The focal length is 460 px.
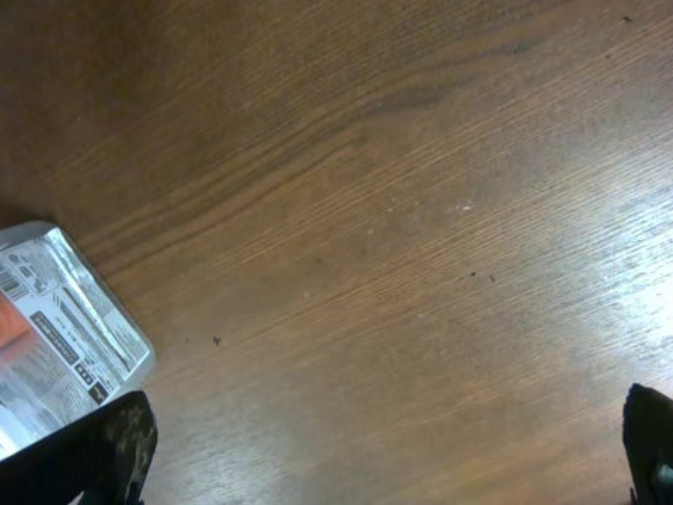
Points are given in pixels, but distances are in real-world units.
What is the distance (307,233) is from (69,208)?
142 millimetres

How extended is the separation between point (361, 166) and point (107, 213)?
6.02 inches

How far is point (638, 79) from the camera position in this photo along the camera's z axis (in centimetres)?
21.8

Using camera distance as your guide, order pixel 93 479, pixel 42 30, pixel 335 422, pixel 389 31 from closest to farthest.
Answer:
pixel 93 479, pixel 389 31, pixel 42 30, pixel 335 422

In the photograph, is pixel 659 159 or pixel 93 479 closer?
pixel 93 479

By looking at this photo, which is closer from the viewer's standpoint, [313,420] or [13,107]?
[13,107]

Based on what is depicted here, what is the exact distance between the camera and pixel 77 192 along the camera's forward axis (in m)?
0.276

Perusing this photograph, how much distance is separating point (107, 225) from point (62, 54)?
9.4 centimetres

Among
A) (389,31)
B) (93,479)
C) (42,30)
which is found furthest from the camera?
(42,30)

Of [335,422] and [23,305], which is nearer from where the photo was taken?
[23,305]

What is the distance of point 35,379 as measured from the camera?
215 millimetres

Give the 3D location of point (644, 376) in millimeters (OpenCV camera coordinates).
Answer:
(196, 79, 272)

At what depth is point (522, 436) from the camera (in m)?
0.297

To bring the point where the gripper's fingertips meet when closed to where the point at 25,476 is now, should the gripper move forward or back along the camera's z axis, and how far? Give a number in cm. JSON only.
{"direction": "back", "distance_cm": 2.8}

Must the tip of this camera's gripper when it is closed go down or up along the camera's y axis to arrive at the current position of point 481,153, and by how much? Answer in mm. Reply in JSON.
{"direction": "up", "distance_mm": 88}

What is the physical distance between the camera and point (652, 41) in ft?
0.696

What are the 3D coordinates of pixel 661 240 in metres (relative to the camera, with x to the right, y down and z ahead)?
(0.185, -0.007, 0.243)

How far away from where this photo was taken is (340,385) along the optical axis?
0.984 ft

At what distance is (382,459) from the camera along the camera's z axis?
0.317 meters

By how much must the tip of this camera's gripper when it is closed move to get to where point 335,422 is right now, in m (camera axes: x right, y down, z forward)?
(-0.007, 0.081, 0.216)

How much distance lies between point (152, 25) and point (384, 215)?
156mm

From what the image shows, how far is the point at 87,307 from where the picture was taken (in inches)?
10.45

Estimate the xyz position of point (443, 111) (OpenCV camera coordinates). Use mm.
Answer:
(57, -74, 236)

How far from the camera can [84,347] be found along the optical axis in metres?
0.250

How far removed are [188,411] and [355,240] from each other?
0.171 m

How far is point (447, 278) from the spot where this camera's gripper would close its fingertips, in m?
0.183

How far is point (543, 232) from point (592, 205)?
30 mm
